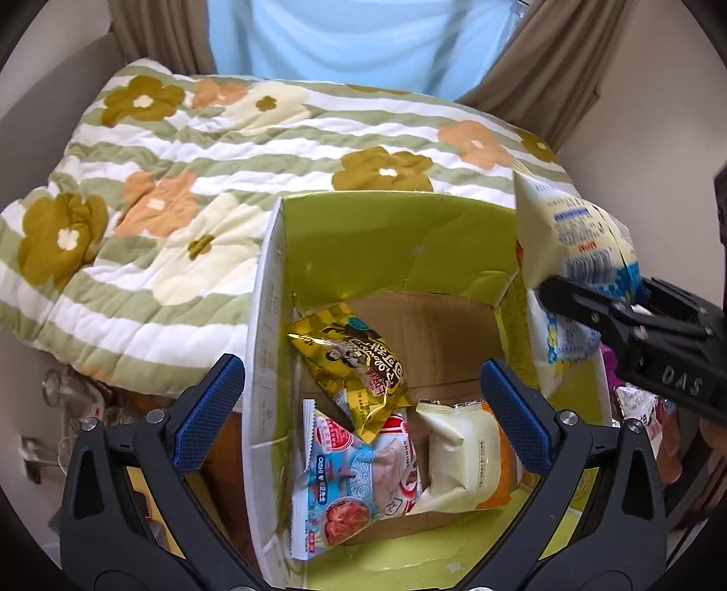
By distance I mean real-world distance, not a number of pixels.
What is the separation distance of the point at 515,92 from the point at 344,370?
1.510 metres

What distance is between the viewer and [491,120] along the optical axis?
3.491 ft

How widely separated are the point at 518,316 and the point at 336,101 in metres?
0.968

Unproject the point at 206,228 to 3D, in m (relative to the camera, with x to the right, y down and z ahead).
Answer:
(-0.362, -0.124, 0.576)

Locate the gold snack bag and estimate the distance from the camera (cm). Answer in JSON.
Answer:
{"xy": [351, 359], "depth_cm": 23.6}

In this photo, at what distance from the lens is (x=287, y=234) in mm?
216

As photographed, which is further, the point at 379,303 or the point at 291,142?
the point at 291,142

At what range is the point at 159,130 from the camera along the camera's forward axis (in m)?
0.628

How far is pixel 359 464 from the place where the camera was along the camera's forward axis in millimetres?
167

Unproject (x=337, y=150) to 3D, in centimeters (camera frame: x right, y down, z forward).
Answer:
(-7.1, -40.3, 79.5)

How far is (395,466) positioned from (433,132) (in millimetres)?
1041

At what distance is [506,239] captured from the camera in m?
0.267

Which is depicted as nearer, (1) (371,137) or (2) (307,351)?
(2) (307,351)

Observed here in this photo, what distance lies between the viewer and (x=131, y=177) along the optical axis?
0.538 metres

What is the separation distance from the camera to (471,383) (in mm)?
292

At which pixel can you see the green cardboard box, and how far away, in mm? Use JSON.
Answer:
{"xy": [390, 237], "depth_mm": 252}

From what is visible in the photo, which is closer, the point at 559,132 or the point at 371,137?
the point at 371,137

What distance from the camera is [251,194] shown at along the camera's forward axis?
25.42 inches

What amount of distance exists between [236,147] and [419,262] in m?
0.726

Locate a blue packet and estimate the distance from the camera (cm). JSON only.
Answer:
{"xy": [350, 486], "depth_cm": 15.8}
